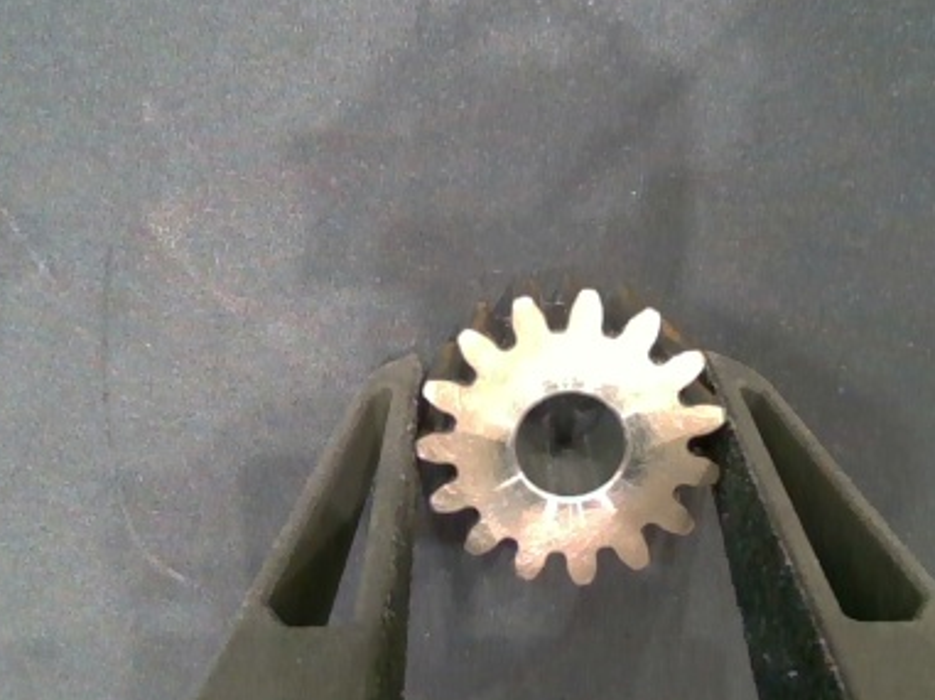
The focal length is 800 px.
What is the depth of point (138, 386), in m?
0.132
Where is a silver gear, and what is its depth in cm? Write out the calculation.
Pixel: (575, 359)
Edges: (559, 551), (583, 290)
Size in pixels = sqrt((583 - 559)**2 + (551 - 290)**2) = 262 px
Physical size ~ 3.8 cm
Distance from the camera = focal length * physical size / size in pixels = 800 * 3.8 / 262 = 11.6 cm
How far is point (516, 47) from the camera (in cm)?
11.4
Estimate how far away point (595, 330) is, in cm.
10.9
